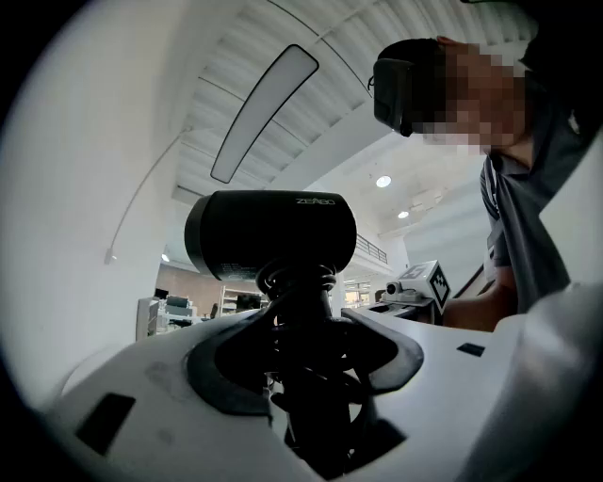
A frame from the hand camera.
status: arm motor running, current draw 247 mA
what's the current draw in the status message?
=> the current draw is 247 mA.
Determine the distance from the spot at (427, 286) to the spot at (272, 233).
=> ~25.7 centimetres
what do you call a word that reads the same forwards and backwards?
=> a palindrome
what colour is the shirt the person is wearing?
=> dark grey
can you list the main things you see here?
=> a cylindrical camera-like device, a person in a headset, a ceiling light, a railing, a box with a black and white marker
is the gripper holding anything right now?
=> no, it doesn't look like it's holding anything.
